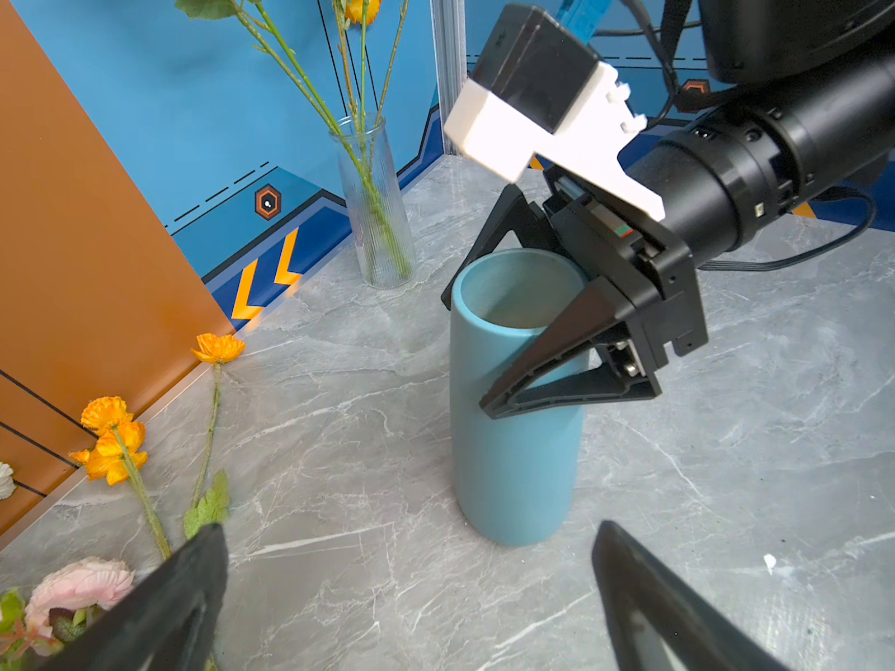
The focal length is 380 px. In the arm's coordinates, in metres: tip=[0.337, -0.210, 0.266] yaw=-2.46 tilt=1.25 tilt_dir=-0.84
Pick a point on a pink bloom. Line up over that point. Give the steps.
Pink bloom: pixel (94, 581)
Spot straight below the gripper: (464, 660)
Error right in the picture: about -0.290 m
Error up in the picture: about 0.050 m
Picture right, in the arm's axes = (cos(yaw), sin(yaw)) = (cos(-2.46), sin(-2.46)) = (-0.777, -0.630)
Picture up, in the arm's axes = (-sin(yaw), cos(yaw)) = (0.630, -0.777)
Move = error right * picture right + error up * picture up = -0.290 * (-0.777, -0.630) + 0.050 * (0.630, -0.777) = (0.257, 0.144) m
Goal = tip + move = (0.337, -0.210) + (0.257, 0.144) = (0.594, -0.066) m
Length of the move = sqrt(0.257^2 + 0.144^2) = 0.295 m
Already lined up (within 0.02 m)? 0.295 >= 0.02, so no
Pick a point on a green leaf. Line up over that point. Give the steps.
Green leaf: pixel (210, 511)
Spot straight below the gripper: (464, 660)
Error right in the picture: about -0.235 m
Error up in the picture: about 0.111 m
Picture right, in the arm's axes = (cos(yaw), sin(yaw)) = (cos(-2.46), sin(-2.46)) = (-0.777, -0.630)
Picture up, in the arm's axes = (-sin(yaw), cos(yaw)) = (0.630, -0.777)
Move = error right * picture right + error up * picture up = -0.235 * (-0.777, -0.630) + 0.111 * (0.630, -0.777) = (0.253, 0.062) m
Goal = tip + move = (0.337, -0.210) + (0.253, 0.062) = (0.590, -0.148) m
Length of the move = sqrt(0.253^2 + 0.062^2) = 0.260 m
Already lined up (within 0.02 m)? 0.260 >= 0.02, so no
